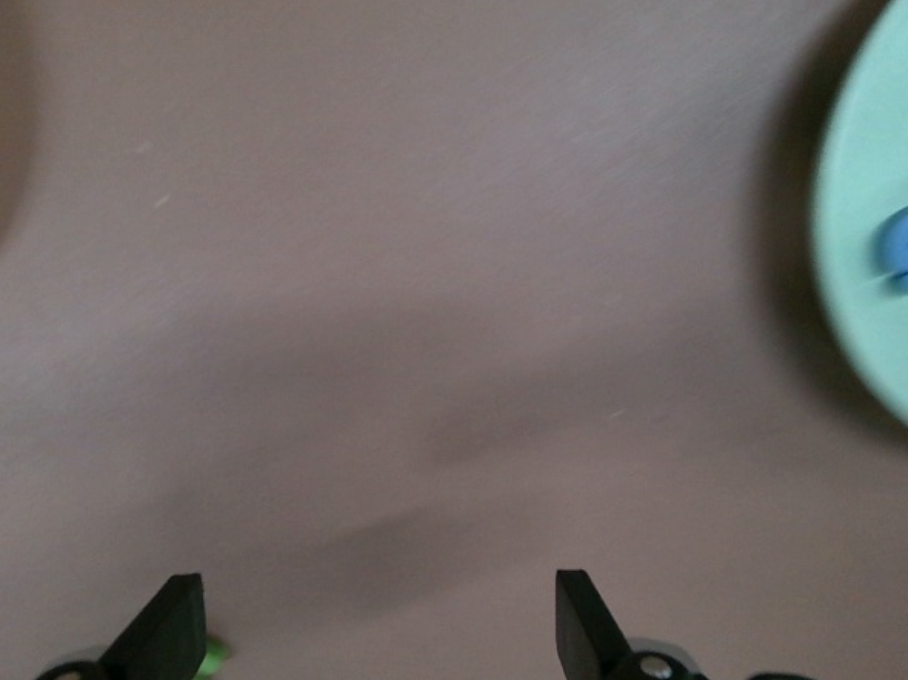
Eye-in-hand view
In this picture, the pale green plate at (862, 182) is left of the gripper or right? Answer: From what I can see, right.
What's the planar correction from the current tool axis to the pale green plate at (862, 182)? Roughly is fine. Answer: You'd move 17 cm to the right and 12 cm up.
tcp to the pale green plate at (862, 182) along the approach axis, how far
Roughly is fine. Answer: 6 cm from the fingertips.
